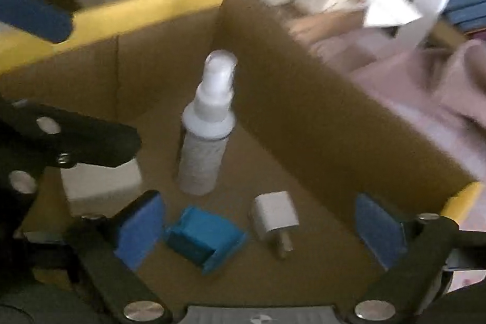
Operator: Exchanging the white block at <103, 182> with the plug, does the plug travel toward the image's right or left side?
Robot: left
Operator: Seen from the reverse side of a transparent slide of this photo, which side of the blue packet at <206, 237> is the white block at <103, 182> on: left or right?
Robot: right
